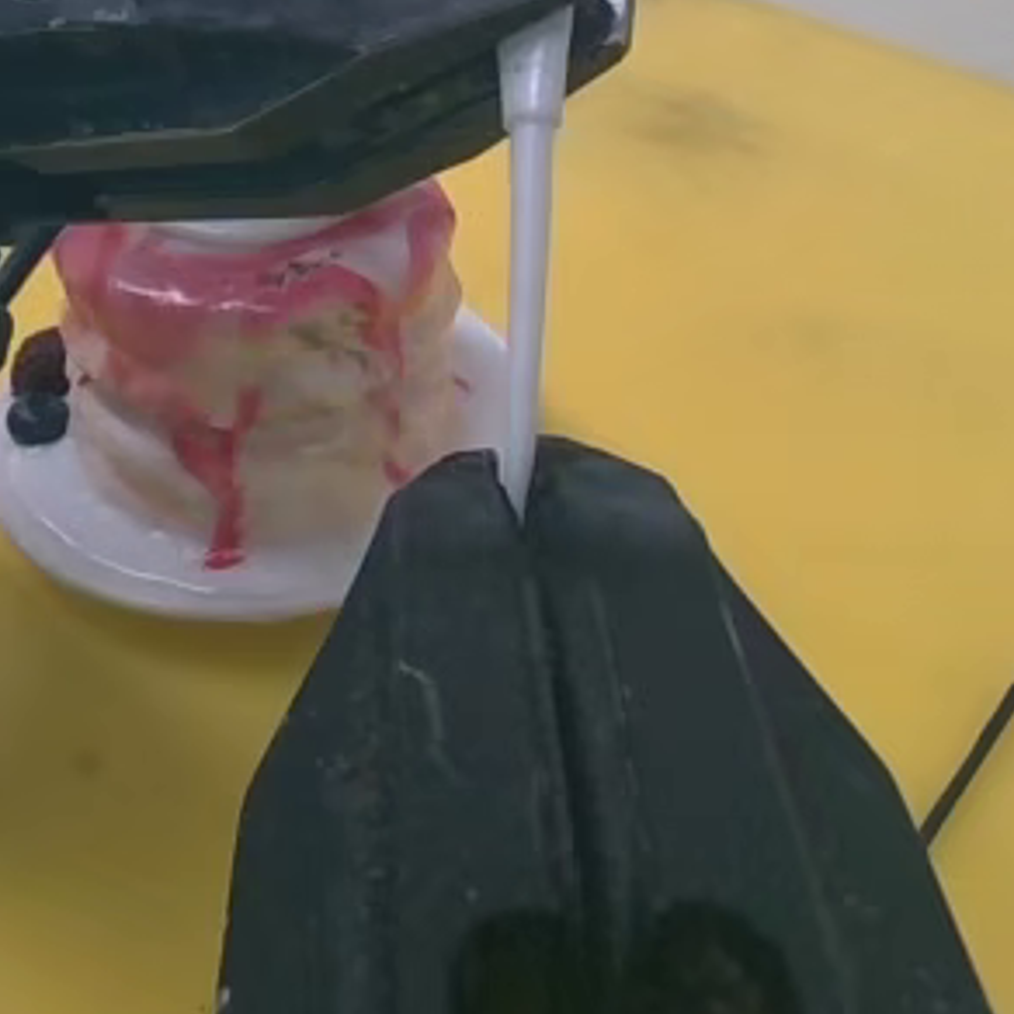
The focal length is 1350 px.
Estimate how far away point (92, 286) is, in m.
0.234
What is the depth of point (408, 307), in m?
0.238
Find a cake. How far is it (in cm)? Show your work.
Pixel: (265, 383)
Edge pixels: (71, 407), (450, 361)
Span in pixels = sqrt((450 - 71)^2 + (407 - 361)^2) = 382 px
Physical span ≈ 7.3 cm
Depth = focal length * physical span / span in pixels = 1350 * 7.3 / 382 = 25.8 cm
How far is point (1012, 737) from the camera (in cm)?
24.2
